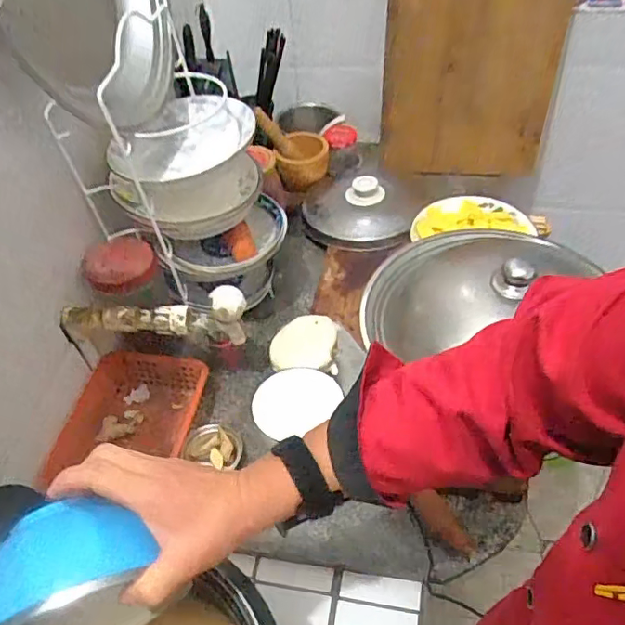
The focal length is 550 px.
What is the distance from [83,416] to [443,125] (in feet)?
2.799

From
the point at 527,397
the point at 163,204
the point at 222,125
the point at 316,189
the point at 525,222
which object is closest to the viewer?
the point at 527,397

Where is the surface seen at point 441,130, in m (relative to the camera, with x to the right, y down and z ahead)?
(0.252, -0.336, 1.167)

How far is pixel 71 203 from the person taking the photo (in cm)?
77.3

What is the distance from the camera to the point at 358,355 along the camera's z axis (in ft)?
2.647

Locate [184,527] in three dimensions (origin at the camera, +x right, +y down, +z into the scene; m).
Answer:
(-0.087, 0.146, 0.348)

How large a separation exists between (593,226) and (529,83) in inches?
17.14

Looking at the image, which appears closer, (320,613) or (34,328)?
(320,613)

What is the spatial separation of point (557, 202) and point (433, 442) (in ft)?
3.667

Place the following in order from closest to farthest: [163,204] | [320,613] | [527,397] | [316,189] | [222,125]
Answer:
[527,397] → [320,613] → [163,204] → [222,125] → [316,189]

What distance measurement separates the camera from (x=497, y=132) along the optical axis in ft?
4.043

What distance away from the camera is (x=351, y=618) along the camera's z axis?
59.8 cm

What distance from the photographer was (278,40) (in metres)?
1.063

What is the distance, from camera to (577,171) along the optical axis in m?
1.273

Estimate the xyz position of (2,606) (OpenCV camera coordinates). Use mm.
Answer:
(-206, 195, 330)

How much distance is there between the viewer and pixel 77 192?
2.532 ft

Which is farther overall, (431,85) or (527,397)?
(431,85)

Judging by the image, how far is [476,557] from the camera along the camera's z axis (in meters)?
0.624

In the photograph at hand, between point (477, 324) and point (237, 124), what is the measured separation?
0.438 metres

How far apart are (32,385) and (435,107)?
0.834 m

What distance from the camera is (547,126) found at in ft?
3.914

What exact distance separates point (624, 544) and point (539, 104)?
112.8 cm

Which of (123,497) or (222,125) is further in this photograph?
(222,125)
